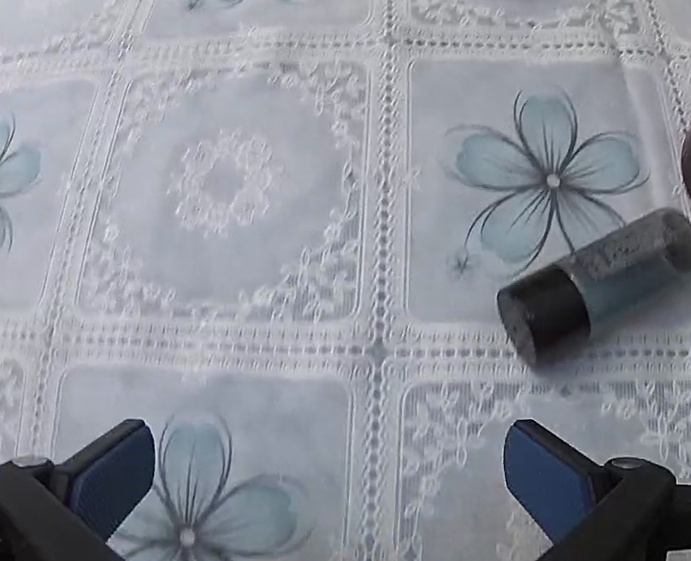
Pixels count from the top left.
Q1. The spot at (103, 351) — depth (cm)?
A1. 22.4 centimeters

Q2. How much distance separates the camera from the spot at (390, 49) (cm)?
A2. 26.0 centimeters

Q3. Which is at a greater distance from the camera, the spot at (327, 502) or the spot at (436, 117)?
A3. The spot at (436, 117)

